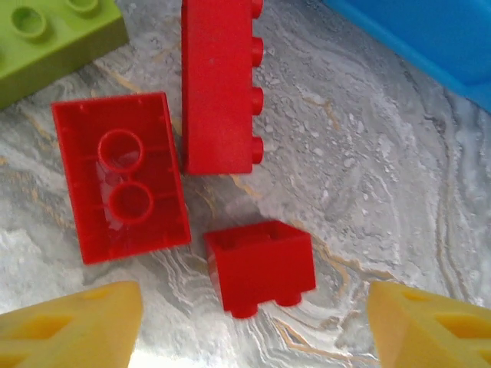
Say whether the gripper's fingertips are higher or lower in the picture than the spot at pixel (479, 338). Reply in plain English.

In the picture, the gripper's fingertips appear higher than the spot at pixel (479, 338).

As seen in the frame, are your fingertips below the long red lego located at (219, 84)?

Yes.

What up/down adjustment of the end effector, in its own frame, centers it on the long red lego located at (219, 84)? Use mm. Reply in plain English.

The up/down offset of the long red lego located at (219, 84) from the tool axis, in gripper coordinates, is 60 mm up.

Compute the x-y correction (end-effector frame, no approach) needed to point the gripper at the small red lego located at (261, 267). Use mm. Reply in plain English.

2 mm right and 8 mm up, roughly.

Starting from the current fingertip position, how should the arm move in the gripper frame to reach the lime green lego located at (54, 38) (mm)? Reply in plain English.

59 mm left, 73 mm up and 27 mm forward to get there.

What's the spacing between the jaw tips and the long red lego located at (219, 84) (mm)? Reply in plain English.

My estimate: 65 mm.

